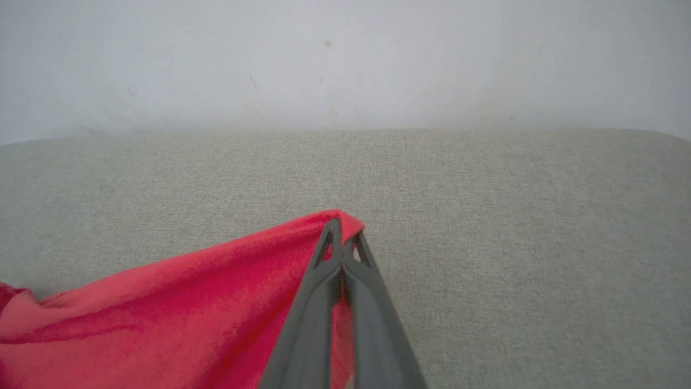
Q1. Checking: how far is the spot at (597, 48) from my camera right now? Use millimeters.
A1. 308 millimeters

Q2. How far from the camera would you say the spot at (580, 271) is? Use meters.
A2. 0.18 meters

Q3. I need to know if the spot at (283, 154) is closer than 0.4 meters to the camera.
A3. Yes

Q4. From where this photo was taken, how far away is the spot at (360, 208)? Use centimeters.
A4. 23 centimeters

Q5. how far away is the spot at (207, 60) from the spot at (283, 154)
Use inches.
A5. 9 inches

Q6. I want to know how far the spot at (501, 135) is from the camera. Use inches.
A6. 11 inches

